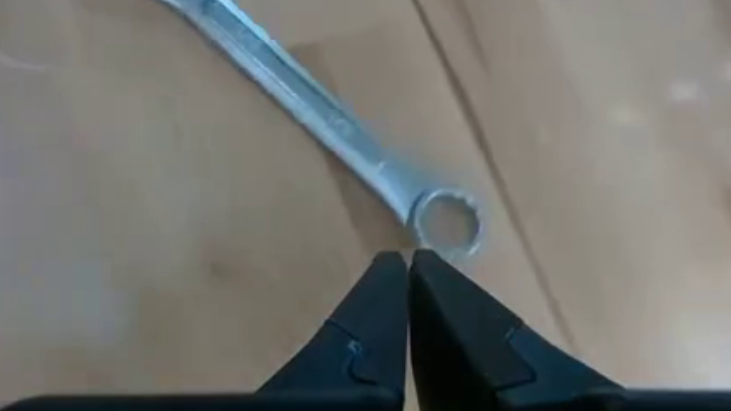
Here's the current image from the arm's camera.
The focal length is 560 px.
depth separation the spot at pixel <329, 224> to the spot at pixel <724, 293> = 0.036 m
sensor-to-spot at pixel <468, 196> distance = 0.157 m
the spot at pixel <326, 358>-to-spot at pixel <672, 186> depth gap = 0.115 m
